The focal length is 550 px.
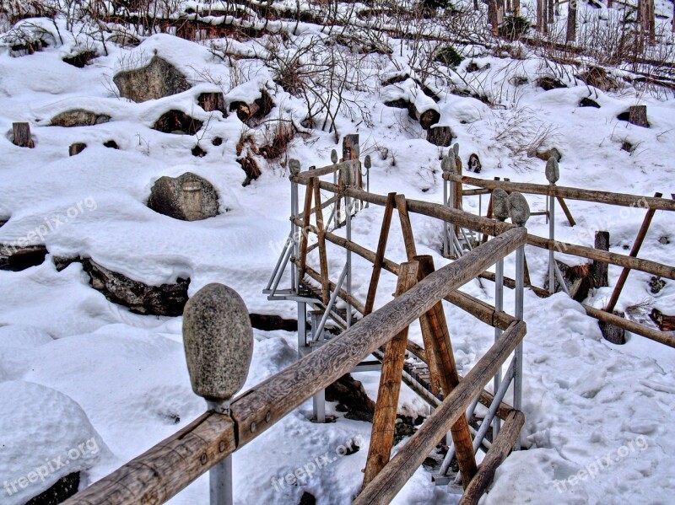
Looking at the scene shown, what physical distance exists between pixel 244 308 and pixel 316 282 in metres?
4.60

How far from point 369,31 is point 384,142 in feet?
15.1

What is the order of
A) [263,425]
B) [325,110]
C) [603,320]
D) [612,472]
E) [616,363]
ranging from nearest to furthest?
[263,425]
[612,472]
[616,363]
[603,320]
[325,110]

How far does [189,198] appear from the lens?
7855 mm

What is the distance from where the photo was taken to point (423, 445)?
163cm

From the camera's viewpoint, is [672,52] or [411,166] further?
[672,52]

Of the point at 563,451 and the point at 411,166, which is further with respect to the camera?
the point at 411,166

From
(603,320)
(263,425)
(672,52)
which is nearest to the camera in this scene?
(263,425)

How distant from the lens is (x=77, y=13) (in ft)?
41.5

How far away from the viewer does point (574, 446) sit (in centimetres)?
238

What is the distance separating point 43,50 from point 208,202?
637 cm

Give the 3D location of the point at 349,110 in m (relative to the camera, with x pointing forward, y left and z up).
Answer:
(11.79, -0.26, 3.03)

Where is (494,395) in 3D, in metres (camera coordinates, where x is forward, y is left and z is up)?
(2.54, -0.72, -0.66)

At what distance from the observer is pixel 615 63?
14352mm

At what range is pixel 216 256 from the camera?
6.96 metres

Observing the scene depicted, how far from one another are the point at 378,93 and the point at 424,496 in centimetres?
1097

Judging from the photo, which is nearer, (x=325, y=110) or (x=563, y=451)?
(x=563, y=451)

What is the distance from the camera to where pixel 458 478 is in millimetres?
2250

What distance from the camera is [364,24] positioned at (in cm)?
1466

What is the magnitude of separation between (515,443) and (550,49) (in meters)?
14.1

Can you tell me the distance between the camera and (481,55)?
14.6m

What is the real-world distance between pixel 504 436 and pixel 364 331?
1.33 meters

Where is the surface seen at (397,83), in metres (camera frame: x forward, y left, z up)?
(12.62, -1.38, 3.87)
